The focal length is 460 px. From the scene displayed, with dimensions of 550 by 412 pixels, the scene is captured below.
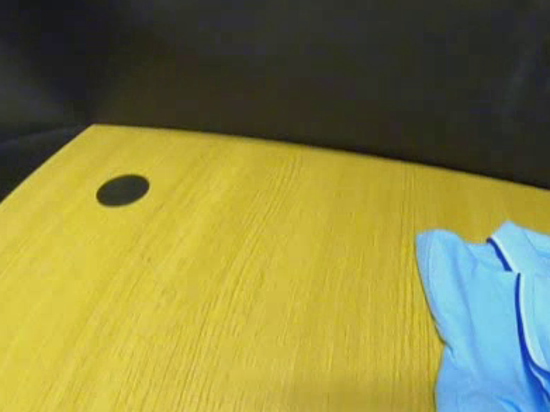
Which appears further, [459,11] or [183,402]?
[459,11]

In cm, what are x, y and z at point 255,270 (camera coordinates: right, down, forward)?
(-1.6, 5.3, 33.6)

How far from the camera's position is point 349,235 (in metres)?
0.368

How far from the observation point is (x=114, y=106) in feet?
1.628

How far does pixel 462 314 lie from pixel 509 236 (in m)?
0.115

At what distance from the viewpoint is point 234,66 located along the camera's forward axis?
436 mm

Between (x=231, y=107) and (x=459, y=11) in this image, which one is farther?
(x=231, y=107)

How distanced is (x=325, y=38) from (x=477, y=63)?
144 mm

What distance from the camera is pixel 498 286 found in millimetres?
305

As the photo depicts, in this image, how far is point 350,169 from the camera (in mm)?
457

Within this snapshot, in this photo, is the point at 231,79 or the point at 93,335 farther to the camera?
the point at 231,79

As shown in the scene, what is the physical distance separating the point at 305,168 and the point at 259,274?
166 mm

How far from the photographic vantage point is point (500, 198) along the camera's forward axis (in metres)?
0.418

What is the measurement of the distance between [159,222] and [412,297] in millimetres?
225

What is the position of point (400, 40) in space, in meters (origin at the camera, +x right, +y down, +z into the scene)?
(0.100, -0.177, 0.381)

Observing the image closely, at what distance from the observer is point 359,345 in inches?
10.81

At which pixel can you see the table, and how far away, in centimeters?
[137,366], 26.7 centimeters

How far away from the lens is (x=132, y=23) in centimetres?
41.8
